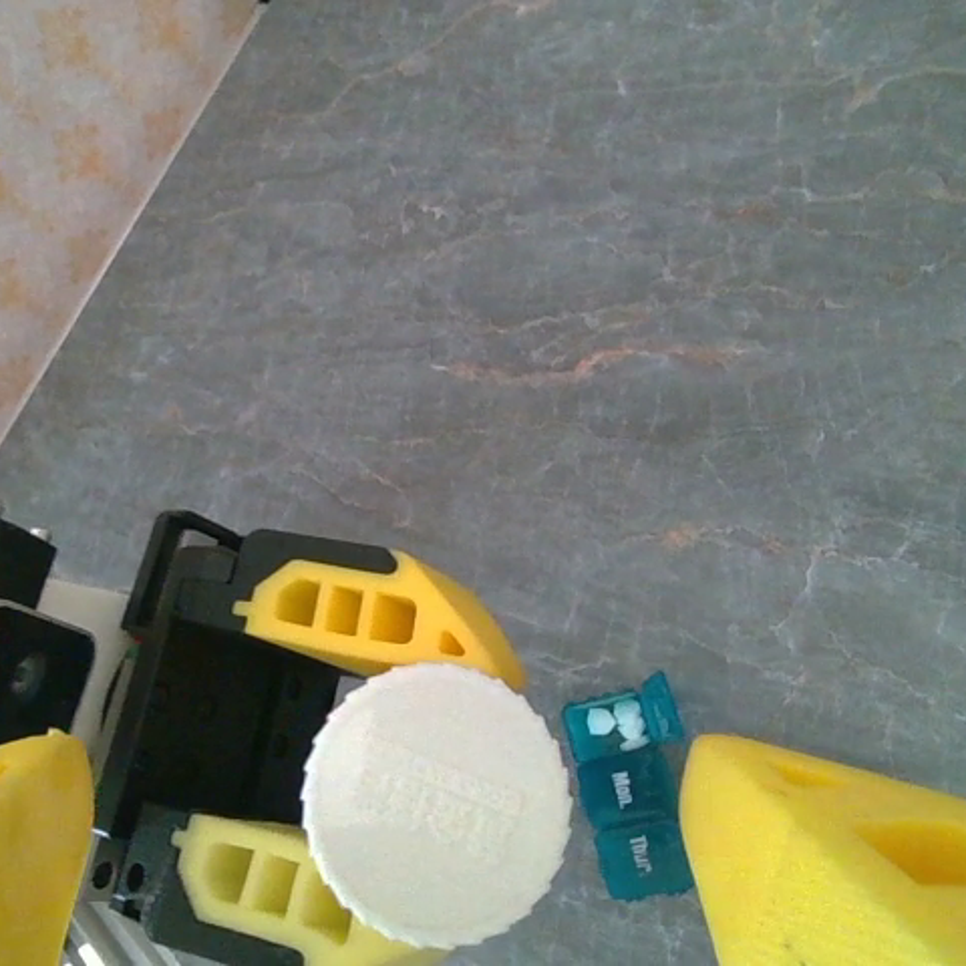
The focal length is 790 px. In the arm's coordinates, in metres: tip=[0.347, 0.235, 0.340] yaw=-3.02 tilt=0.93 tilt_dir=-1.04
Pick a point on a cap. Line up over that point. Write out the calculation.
Cap: pixel (437, 779)
Spot straight below the gripper: (478, 775)
Offset right in the picture ≈ -0.006 m
Offset up in the picture ≈ 0.000 m
Picture right, in the arm's axes = (cos(yaw), sin(yaw)) = (cos(-3.02), sin(-3.02)) = (-0.993, -0.121)
Picture up, in the arm's axes = (-sin(yaw), cos(yaw)) = (0.121, -0.993)
Move = offset right · picture right + offset up · picture up = -0.006 · (-0.993, -0.121) + 0.000 · (0.121, -0.993) = (0.006, 0.001) m
Target = tip + move = (0.347, 0.235) + (0.006, 0.001) = (0.353, 0.236) m
Length of the move = √(0.006² + 0.001²) = 0.006 m
Lined up before moving (within 0.02 m)? 0.006 < 0.02, so yes
